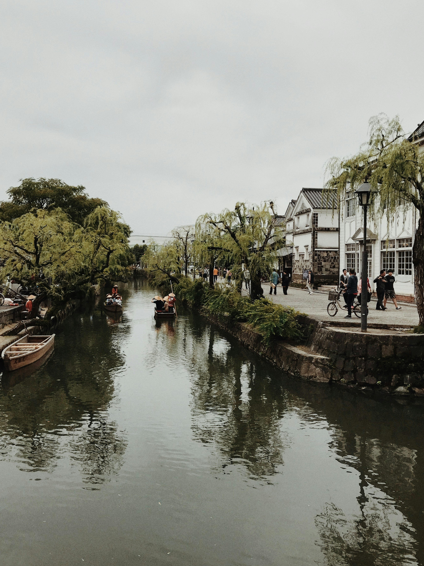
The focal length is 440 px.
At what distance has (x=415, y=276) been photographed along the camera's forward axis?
1385 cm

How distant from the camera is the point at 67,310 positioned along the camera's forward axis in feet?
103

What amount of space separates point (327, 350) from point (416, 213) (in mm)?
11873

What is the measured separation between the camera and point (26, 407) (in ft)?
38.8

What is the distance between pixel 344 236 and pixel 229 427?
23.3 m

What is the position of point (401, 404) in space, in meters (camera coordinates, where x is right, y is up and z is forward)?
(5.03, -3.23, 11.97)

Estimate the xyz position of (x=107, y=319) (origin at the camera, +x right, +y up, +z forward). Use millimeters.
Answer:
(-7104, -2470, 29951)

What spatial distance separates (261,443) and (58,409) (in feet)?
18.1

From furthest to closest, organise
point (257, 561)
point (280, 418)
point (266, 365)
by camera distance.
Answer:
point (266, 365), point (280, 418), point (257, 561)

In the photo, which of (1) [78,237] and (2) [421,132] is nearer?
(2) [421,132]

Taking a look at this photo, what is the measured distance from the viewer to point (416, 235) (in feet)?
44.4

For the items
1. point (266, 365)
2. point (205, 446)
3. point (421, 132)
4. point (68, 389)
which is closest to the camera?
point (205, 446)

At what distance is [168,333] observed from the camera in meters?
24.6

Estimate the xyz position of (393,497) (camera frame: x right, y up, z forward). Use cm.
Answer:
(303, -356, 757)

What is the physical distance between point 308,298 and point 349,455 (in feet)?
67.1

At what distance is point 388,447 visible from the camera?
9588mm

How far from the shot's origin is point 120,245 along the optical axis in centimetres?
2852

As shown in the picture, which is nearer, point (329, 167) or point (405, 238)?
point (329, 167)

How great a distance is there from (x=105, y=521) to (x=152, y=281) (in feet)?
177

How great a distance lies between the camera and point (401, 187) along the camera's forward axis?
515 inches

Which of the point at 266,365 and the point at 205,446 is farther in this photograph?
the point at 266,365

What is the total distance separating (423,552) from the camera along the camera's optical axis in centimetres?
610

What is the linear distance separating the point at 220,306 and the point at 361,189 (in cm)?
1244
